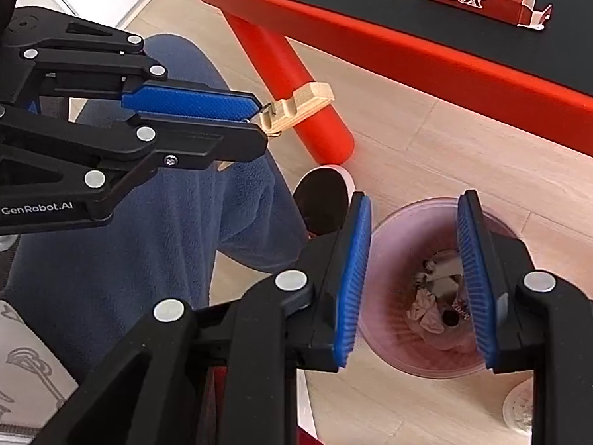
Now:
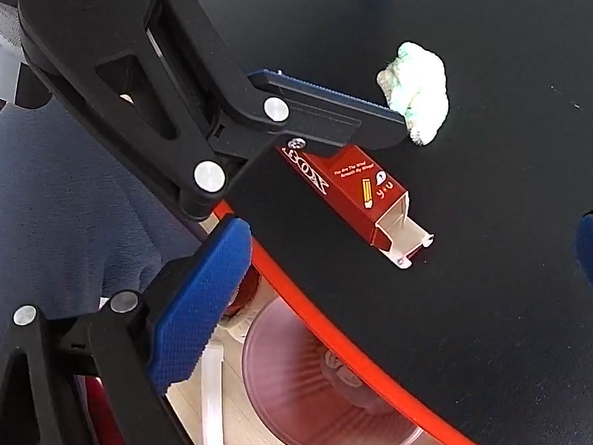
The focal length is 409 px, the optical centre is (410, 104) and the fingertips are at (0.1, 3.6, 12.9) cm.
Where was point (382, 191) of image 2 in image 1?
out of view
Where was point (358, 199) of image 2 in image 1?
out of view
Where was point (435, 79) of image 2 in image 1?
out of view
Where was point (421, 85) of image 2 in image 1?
out of view
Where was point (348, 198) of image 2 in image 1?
out of view
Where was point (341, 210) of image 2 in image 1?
[492, 12]
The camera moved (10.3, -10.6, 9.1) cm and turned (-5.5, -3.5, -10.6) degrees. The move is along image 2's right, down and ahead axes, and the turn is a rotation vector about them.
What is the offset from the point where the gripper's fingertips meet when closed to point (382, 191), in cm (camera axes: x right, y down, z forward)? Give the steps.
Match in image 1: out of view, so can't triangulate
Depth ≈ 13.6 cm
Right of the camera = (x - centre x) × depth / focal length = (382 - 410) × 13.6 / 409 = -0.9 cm
Down from the camera = (y - centre y) × depth / focal length = (191 - 104) × 13.6 / 409 = 2.9 cm
Offset = (right, down, depth) - fingertips = (-0.9, 2.9, 13.6) - (0.1, 3.6, 12.9) = (-1.0, -0.7, 0.7) cm
Between the fingers? maybe
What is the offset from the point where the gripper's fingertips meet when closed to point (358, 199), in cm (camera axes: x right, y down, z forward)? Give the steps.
Match in image 1: out of view, so can't triangulate
Depth ≈ 13.5 cm
Right of the camera = (x - centre x) × depth / focal length = (358 - 410) × 13.5 / 409 = -1.7 cm
Down from the camera = (y - centre y) × depth / focal length = (199 - 104) × 13.5 / 409 = 3.1 cm
Offset = (right, down, depth) - fingertips = (-1.7, 3.1, 13.5) - (0.1, 3.6, 12.9) = (-1.8, -0.5, 0.6) cm
Between the fingers? maybe
